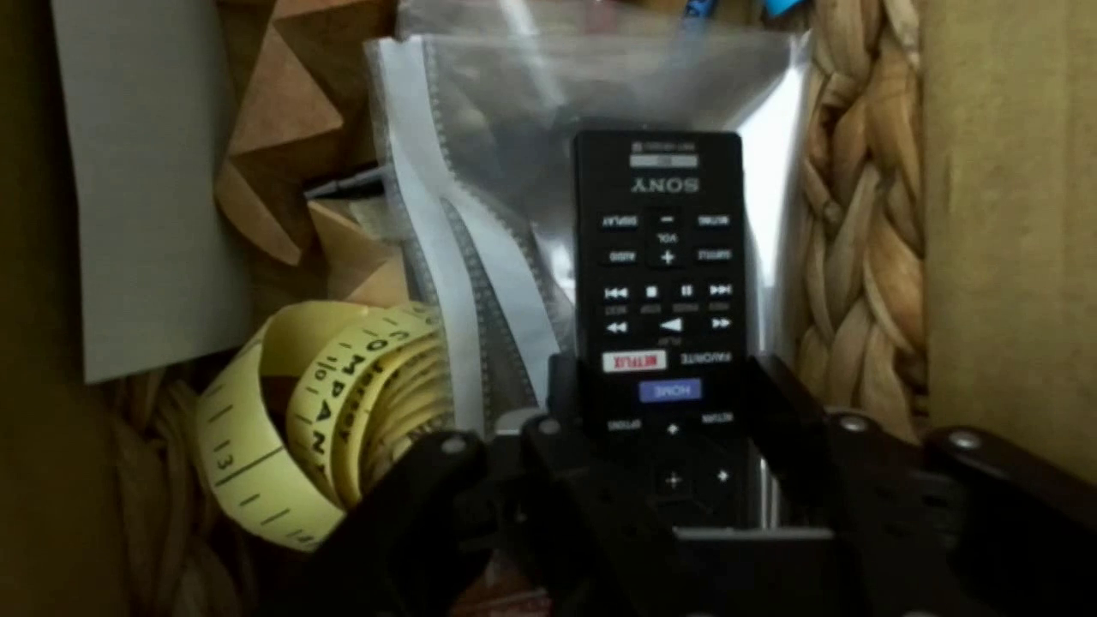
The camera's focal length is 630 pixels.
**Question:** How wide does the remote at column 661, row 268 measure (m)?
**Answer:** About 0.041 metres.

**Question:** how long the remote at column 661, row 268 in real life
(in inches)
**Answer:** About 3.4 inches.

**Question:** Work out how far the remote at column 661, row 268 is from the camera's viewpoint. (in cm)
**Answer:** About 14.6 centimetres.

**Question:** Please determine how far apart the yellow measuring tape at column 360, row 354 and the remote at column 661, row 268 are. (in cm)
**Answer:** About 7.1 centimetres.

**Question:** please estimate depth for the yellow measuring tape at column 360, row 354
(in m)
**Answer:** About 0.141 metres.

